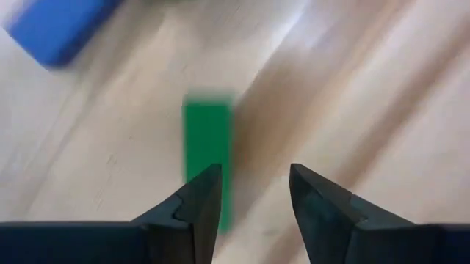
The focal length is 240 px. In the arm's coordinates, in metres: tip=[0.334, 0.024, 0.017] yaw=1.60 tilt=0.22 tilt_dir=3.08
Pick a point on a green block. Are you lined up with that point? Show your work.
Green block: pixel (208, 139)
Spot straight below the gripper: (253, 160)
Gap right in the picture ≈ -0.025 m
Gap up in the picture ≈ 0.015 m
Picture right, in the arm's axes = (cos(yaw), sin(yaw)) = (cos(1.60), sin(1.60)) = (-0.029, 1.000)
Picture up, in the arm's axes = (-sin(yaw), cos(yaw)) = (-1.000, -0.029)
Move = gap right · picture right + gap up · picture up = -0.025 · (-0.029, 1.000) + 0.015 · (-1.000, -0.029) = (-0.014, -0.025) m
Target = tip + move = (0.334, 0.024) + (-0.014, -0.025) = (0.320, -0.001) m
Length of the move = √((-0.014)² + (-0.025)²) = 0.029 m
Lined up (within 0.02 m)? 0.029 ≥ 0.02, so no
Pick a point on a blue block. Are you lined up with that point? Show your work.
Blue block: pixel (59, 29)
Spot straight below the gripper: (253, 160)
Gap right in the picture ≈ -0.091 m
Gap up in the picture ≈ 0.067 m
Picture right, in the arm's axes = (cos(yaw), sin(yaw)) = (cos(1.60), sin(1.60)) = (-0.029, 1.000)
Picture up, in the arm's axes = (-sin(yaw), cos(yaw)) = (-1.000, -0.029)
Move = gap right · picture right + gap up · picture up = -0.091 · (-0.029, 1.000) + 0.067 · (-1.000, -0.029) = (-0.064, -0.093) m
Target = tip + move = (0.334, 0.024) + (-0.064, -0.093) = (0.270, -0.069) m
Length of the move = √((-0.064)² + (-0.093)²) = 0.113 m
Lined up (within 0.02 m)? 0.113 ≥ 0.02, so no
